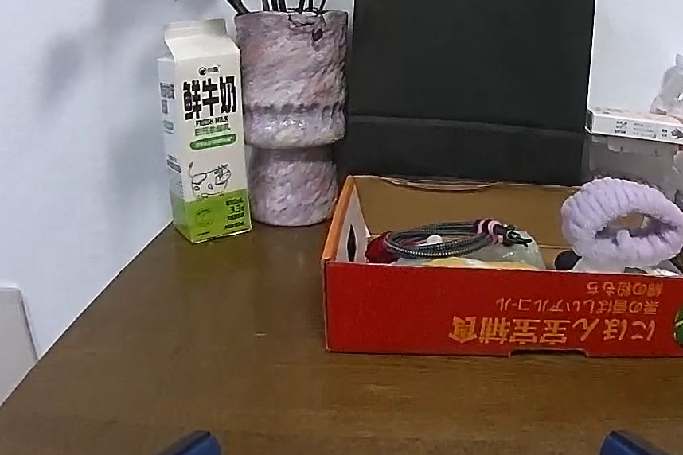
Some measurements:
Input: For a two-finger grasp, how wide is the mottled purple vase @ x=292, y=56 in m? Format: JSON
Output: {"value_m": 0.11}
